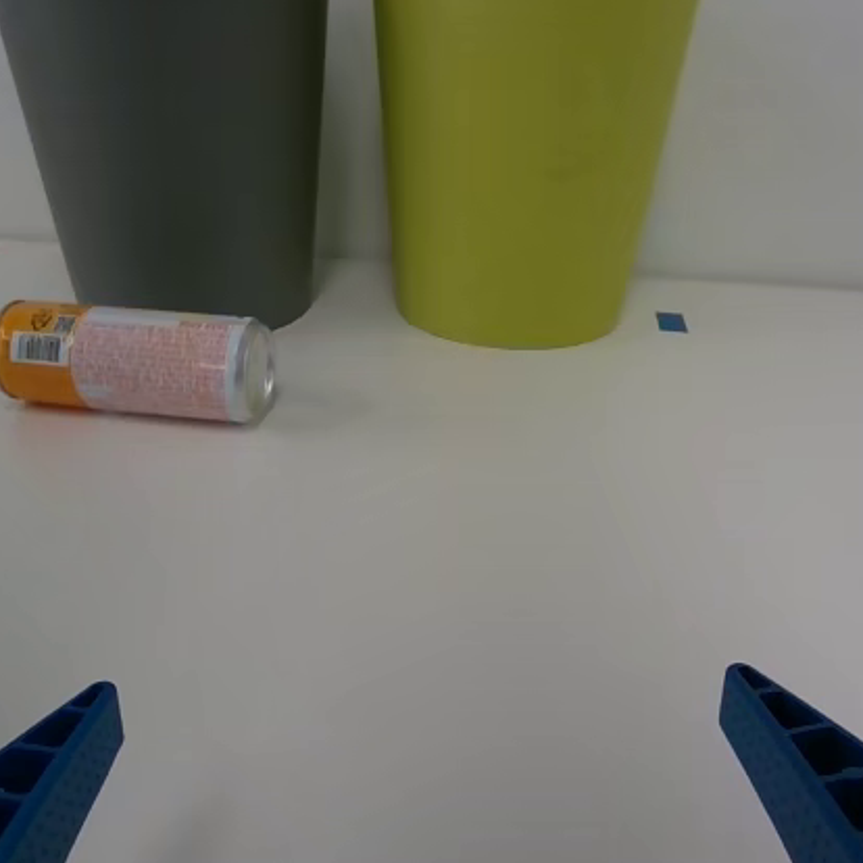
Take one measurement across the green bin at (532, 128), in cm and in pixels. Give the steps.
Actual span ≈ 16.9 cm
Edge pixels: (384, 135), (666, 135)
Span in pixels = 666 − 384 = 282 px
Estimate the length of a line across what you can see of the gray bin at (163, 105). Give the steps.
Actual span ≈ 17.2 cm
Edge pixels: (21, 108), (321, 124)
Span in pixels = √((321 − 21)² + (124 − 108)²) = 300 px
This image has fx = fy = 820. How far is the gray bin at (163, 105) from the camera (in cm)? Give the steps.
Depth = focal length × actual span ÷ span in pixels = 820 × 17.2 ÷ 300 = 47.0 cm
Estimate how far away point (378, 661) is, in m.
0.276
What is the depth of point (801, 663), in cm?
28.1
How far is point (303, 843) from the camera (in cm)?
21.6
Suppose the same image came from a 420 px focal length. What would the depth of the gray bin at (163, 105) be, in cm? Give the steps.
Depth = focal length × actual span ÷ span in pixels = 420 × 17.2 ÷ 300 = 24.1 cm
